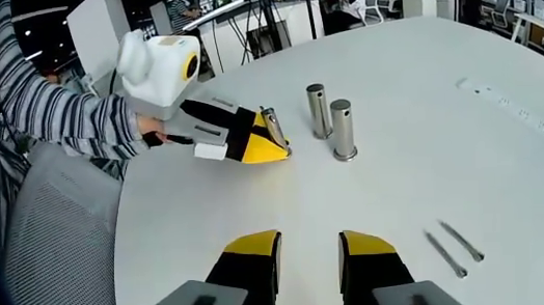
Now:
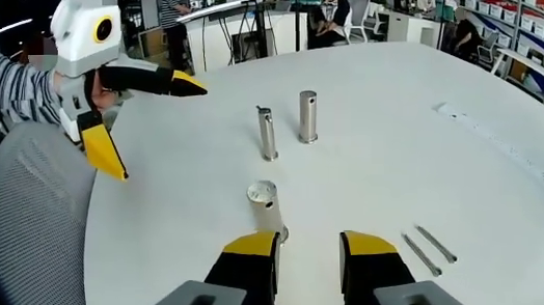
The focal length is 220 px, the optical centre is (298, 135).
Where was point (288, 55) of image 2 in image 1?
[302, 45]
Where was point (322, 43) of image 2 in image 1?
[338, 27]
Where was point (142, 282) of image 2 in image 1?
[166, 292]
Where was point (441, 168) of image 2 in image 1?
[467, 153]
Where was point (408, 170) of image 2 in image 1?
[431, 158]
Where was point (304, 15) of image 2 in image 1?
[316, 2]
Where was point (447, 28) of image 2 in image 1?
out of view
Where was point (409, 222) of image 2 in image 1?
[432, 219]
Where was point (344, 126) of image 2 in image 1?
[361, 115]
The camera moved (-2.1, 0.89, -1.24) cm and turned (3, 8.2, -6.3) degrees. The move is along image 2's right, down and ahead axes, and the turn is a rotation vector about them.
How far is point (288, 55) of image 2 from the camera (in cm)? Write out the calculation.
Same point in image 1: (302, 45)
Lens distortion: too large to triangulate
Estimated depth ≈ 61.7 cm
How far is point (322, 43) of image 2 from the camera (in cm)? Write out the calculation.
Same point in image 1: (338, 27)
Lens distortion: too large to triangulate
Estimated depth ≈ 225.0 cm
